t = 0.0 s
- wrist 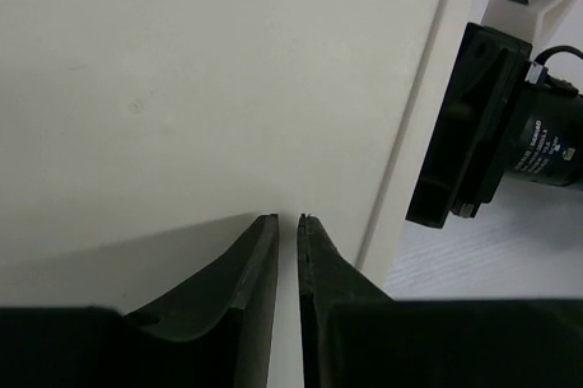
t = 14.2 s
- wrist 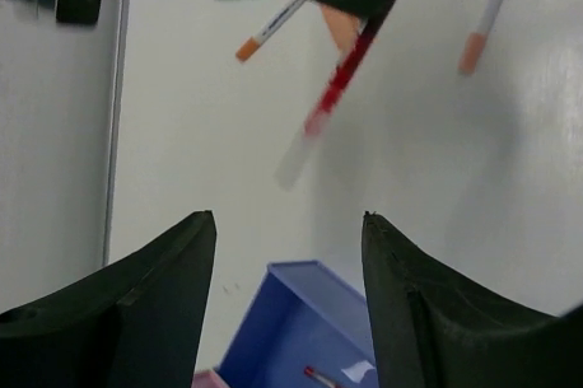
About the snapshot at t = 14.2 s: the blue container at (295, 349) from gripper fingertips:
36.5cm
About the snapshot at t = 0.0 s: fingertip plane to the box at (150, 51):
2.9cm
